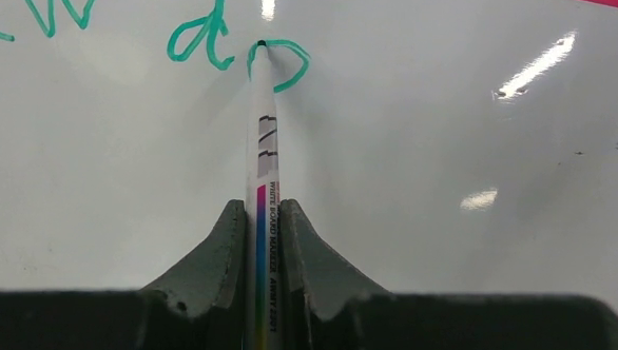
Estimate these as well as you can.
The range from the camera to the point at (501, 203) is 7.8 inches.
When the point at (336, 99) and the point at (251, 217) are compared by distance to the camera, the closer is the point at (251, 217).
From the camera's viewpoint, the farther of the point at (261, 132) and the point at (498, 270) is the point at (498, 270).
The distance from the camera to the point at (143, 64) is 7.5 inches.
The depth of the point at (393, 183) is 7.9 inches.
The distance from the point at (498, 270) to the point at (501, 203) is 1.4 inches.
